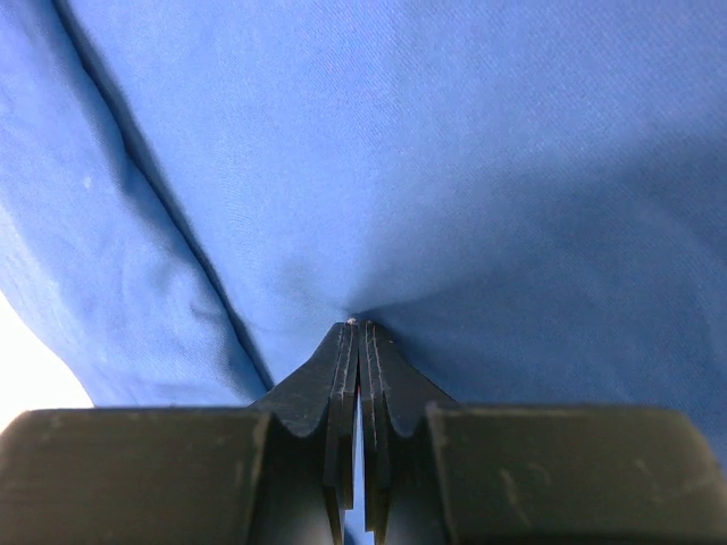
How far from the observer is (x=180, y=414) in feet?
0.108

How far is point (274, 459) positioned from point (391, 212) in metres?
0.085

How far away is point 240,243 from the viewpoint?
159 mm

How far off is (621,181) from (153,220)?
0.160m

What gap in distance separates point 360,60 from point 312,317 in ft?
0.282

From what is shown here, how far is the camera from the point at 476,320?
118 millimetres

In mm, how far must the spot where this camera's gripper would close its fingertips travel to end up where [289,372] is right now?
49

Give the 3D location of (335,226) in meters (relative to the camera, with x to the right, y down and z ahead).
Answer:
(-0.007, -0.013, 0.129)

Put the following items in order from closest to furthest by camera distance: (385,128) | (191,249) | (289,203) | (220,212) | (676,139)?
1. (676,139)
2. (385,128)
3. (289,203)
4. (220,212)
5. (191,249)

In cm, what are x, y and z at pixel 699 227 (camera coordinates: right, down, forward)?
(5.9, -0.8, 7.8)

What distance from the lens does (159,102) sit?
0.145 m

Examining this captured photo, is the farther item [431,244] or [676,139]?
[431,244]

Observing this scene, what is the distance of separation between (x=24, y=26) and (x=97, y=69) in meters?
0.028

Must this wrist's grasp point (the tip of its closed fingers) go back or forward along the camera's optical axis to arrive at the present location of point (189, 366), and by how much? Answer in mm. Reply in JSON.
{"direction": "forward", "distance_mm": 51}

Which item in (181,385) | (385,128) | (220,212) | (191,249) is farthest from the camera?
(181,385)

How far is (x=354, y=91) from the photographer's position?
0.104 m

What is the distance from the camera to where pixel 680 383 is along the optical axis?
0.310 feet

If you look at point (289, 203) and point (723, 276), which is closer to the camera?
point (723, 276)

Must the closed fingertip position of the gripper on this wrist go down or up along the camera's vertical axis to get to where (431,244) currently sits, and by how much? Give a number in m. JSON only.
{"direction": "up", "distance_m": 0.025}

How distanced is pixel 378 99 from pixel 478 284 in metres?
0.050

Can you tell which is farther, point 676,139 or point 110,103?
point 110,103

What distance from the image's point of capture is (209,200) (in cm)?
15.7

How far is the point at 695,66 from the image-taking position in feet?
0.214

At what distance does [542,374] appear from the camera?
0.116 m

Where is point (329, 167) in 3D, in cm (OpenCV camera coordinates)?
(-0.8, -2.8, 12.0)

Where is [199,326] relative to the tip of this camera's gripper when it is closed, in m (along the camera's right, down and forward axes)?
(-0.066, 0.005, 0.040)

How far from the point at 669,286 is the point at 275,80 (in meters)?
0.102
